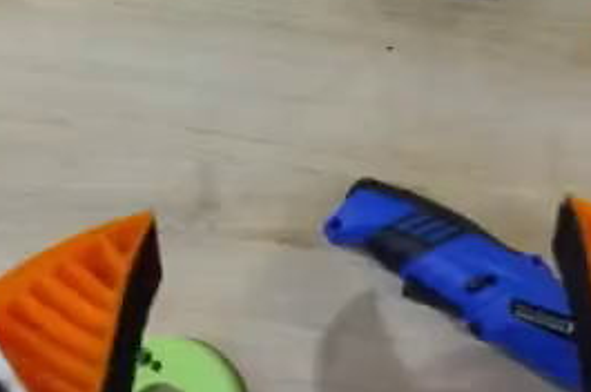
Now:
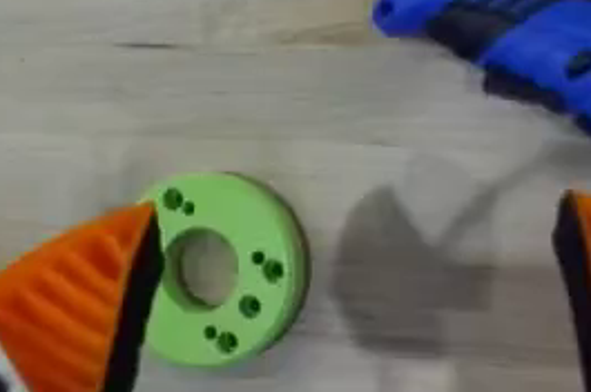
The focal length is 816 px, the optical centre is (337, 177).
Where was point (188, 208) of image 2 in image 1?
[155, 365]
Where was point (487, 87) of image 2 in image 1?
[404, 293]
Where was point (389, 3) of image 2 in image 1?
[338, 221]
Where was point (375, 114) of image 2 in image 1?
[314, 304]
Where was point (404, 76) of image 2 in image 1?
[340, 277]
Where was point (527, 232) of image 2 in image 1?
out of view
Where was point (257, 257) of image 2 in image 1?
out of view
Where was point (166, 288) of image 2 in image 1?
out of view
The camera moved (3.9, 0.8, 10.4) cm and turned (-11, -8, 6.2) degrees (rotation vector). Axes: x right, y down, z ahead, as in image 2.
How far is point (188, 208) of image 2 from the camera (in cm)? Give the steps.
Same point in image 1: (155, 365)
Lens distortion: small
Without the rotation = (155, 365) rotated by (11, 8, -6.2) degrees = (287, 215)
Parallax in x = 287 - 188 = 99 px
Pixels from centre = 287 - 337 = -50 px
Depth = (focal length * move right - pixels from centre * move ahead) / parallax = (816 * 3.9 - (-50) * 10.4) / 99 = (3182.4 - (-520)) / 99 = 3702.4 / 99 = 37.4 cm
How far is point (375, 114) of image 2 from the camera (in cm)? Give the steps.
Same point in image 1: (314, 304)
Lens distortion: small
Without the rotation = (314, 304) rotated by (11, 8, -6.2) degrees = (433, 142)
Parallax in x = 433 - 375 = 58 px
Pixels from centre = 433 - 337 = 96 px
Depth = (focal length * move right - pixels from centre * move ahead) / parallax = (816 * 3.9 - 96 * 10.4) / 58 = (3182.4 - 998.4) / 58 = 2184 / 58 = 37.7 cm
